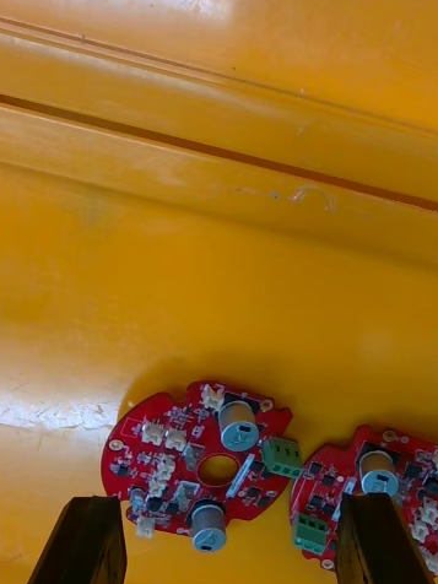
* **distance from camera to the point at (20, 21):** 17.2 centimeters
* **the point at (178, 335) z-depth:** 21.3 centimeters
* **lens-to-point at (115, 304) distance:** 20.9 centimeters
* **range to the point at (153, 498):** 23.1 centimeters
* **closest between the point at (114, 334) and the point at (17, 111):** the point at (17, 111)
* **measured depth of the point at (388, 421):** 22.6 centimeters
* **the point at (115, 304)–the point at (388, 421) distance:** 13.7 centimeters
* **dist the point at (17, 111) to the point at (20, 21):** 7.5 centimeters
